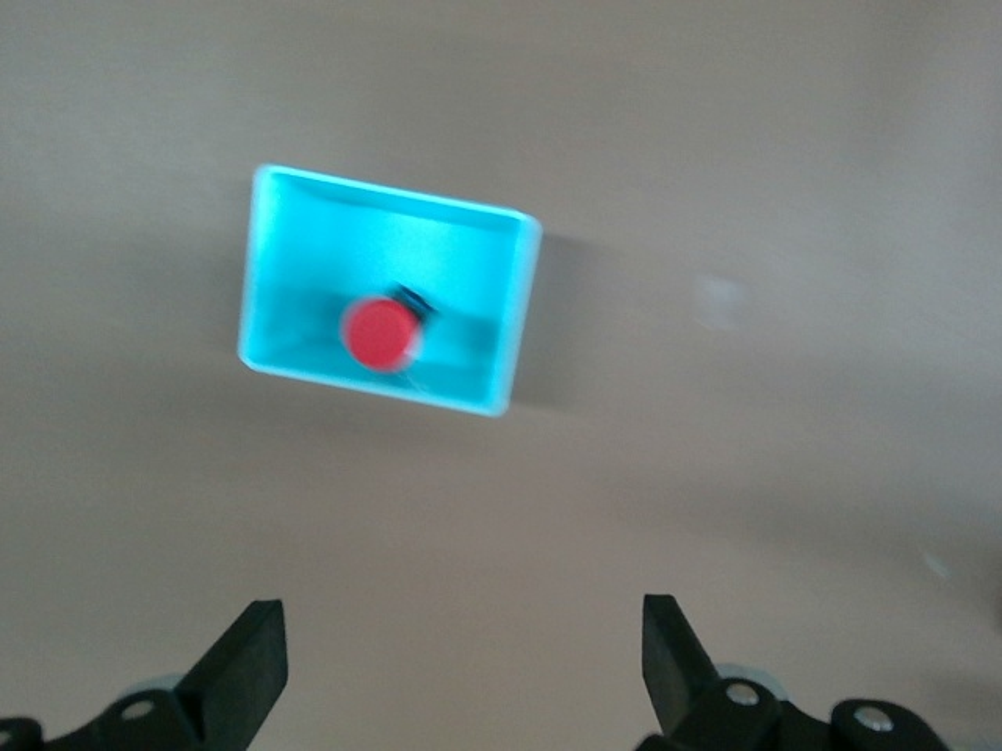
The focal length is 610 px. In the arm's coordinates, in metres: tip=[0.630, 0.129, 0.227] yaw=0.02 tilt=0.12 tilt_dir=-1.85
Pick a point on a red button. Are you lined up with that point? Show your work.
Red button: at (381, 332)
Going straight down, the gripper lands at: (503, 400)
Offset right in the picture ≈ -0.060 m
Offset up in the picture ≈ 0.055 m
Picture right, in the arm's axes = (cos(yaw), sin(yaw)) = (cos(0.02), sin(0.02)) = (1.000, 0.020)
Picture up, in the arm's axes = (-sin(yaw), cos(yaw)) = (-0.020, 1.000)
Move = offset right * picture right + offset up * picture up = -0.060 * (1.000, 0.020) + 0.055 * (-0.020, 1.000) = (-0.061, 0.054) m
New position = tip + move = (0.630, 0.129) + (-0.061, 0.054) = (0.569, 0.183) m
Distance to move = sqrt((-0.061)^2 + 0.054^2) = 0.081 m
Lined up (within 0.02 m)? 0.081 >= 0.02, so no
